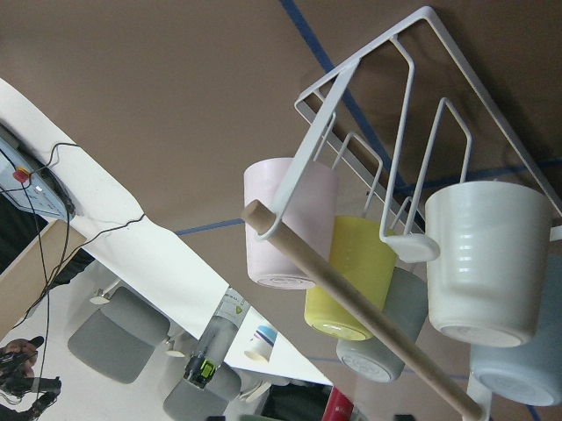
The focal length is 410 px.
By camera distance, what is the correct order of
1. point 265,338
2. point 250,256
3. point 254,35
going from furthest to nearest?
point 265,338 → point 254,35 → point 250,256

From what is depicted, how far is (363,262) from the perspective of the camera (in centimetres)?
31.3

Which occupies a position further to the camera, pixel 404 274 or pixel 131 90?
pixel 131 90

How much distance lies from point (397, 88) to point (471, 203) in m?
0.122

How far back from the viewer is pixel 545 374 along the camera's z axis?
244 millimetres

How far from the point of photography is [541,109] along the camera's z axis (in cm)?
28.7

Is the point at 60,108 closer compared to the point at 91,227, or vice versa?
the point at 60,108

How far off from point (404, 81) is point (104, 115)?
360 mm

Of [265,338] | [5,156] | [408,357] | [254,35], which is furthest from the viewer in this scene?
[265,338]

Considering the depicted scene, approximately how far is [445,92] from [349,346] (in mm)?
216

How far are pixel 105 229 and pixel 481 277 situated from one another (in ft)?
3.290

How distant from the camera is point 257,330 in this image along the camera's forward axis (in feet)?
3.508

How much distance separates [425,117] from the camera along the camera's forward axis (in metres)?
0.329

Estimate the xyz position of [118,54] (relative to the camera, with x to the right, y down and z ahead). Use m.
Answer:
(-0.164, -0.159, 0.410)

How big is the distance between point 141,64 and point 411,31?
0.860 ft

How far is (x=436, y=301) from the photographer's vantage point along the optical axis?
24.4cm

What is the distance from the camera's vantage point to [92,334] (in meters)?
2.334

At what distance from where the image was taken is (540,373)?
0.245 m

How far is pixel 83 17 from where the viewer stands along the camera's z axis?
0.389 metres

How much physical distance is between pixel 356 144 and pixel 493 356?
8.07 inches

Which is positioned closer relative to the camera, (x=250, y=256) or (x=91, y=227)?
(x=250, y=256)

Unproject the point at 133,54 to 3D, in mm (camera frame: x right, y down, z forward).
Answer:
(-146, -156, 402)

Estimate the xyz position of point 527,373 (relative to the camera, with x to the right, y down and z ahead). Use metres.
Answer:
(0.150, 0.098, 0.248)
